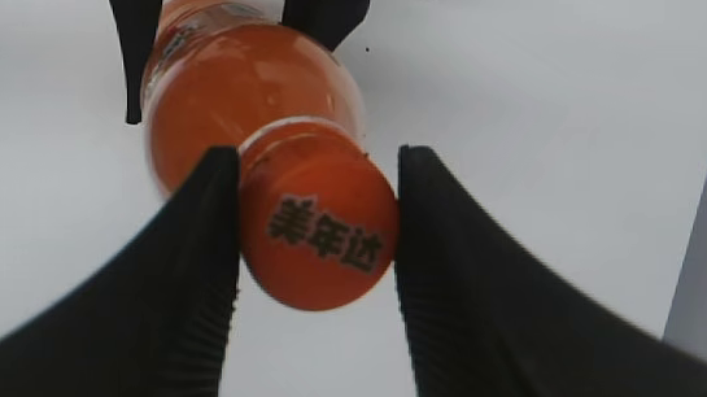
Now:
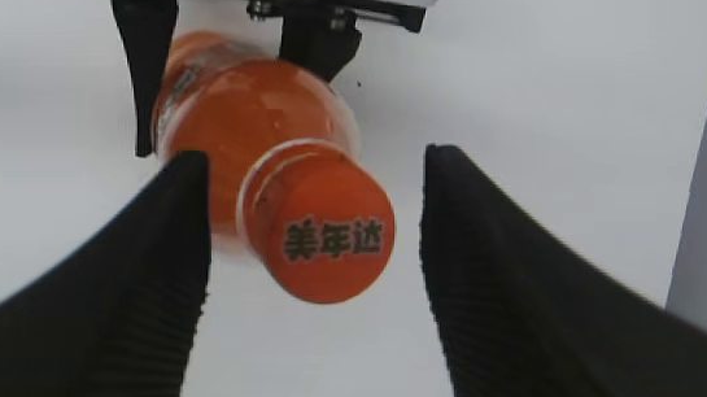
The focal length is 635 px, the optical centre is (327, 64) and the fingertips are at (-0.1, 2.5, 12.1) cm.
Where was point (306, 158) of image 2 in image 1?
[302, 140]
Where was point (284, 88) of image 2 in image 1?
[282, 57]
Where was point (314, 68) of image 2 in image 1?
[317, 34]
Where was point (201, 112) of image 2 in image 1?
[189, 80]
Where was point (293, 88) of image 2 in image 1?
[292, 57]
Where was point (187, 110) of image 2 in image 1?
[173, 78]
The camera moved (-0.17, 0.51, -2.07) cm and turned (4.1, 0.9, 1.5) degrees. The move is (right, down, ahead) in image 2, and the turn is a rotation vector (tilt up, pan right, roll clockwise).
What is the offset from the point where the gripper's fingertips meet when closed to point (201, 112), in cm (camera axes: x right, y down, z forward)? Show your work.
Same point in image 1: (189, 80)
Lens distortion: small
Without the rotation = (189, 80) rotated by (-4.1, -0.9, -1.5) degrees = (179, 130)
Parallax in x = 179 - 201 = -22 px
Pixels from centre = 179 - 327 = -148 px
Depth = (focal length * move right - pixels from centre * move ahead) / parallax = (635 * (-0.17) - (-148) * (-2.07)) / (-22) = (-107.95 - 306.36) / (-22) = -414.31 / (-22) = 18.8 cm
Right of the camera = (x - centre x) * depth / focal length = (201 - 327) * 18.8 / 635 = -3.7 cm
Down from the camera = (y - centre y) * depth / focal length = (112 - 64) * 18.8 / 635 = 1.4 cm
Offset = (right, down, depth) - fingertips = (-3.7, 1.4, 18.8) - (-0.1, 2.5, 12.1) = (-3.6, -1.1, 6.7) cm
Between the fingers? no
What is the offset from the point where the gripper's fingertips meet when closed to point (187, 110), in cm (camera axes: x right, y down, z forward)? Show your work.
Same point in image 1: (173, 78)
Lens distortion: small
Without the rotation = (173, 78) rotated by (-4.1, -0.9, -1.5) degrees = (163, 128)
Parallax in x = 163 - 187 = -24 px
Pixels from centre = 163 - 327 = -164 px
Depth = (focal length * move right - pixels from centre * move ahead) / parallax = (635 * (-0.17) - (-164) * (-2.07)) / (-24) = (-107.95 - 339.48) / (-24) = -447.43 / (-24) = 18.6 cm
Right of the camera = (x - centre x) * depth / focal length = (187 - 327) * 18.6 / 635 = -4.1 cm
Down from the camera = (y - centre y) * depth / focal length = (110 - 64) * 18.6 / 635 = 1.3 cm
Offset = (right, down, depth) - fingertips = (-4.1, 1.3, 18.6) - (-0.1, 2.5, 12.1) = (-4.0, -1.2, 6.5) cm
Between the fingers? no
